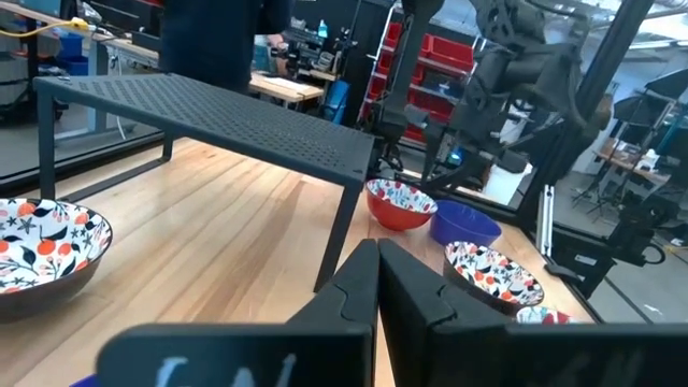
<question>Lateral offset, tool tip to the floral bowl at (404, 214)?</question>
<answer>right: 3.0 inches</answer>
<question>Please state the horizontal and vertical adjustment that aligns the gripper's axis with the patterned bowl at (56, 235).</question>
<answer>left: 10.0 inches, down: 2.9 inches</answer>
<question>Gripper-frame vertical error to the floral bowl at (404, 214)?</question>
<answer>down: 6.0 inches</answer>
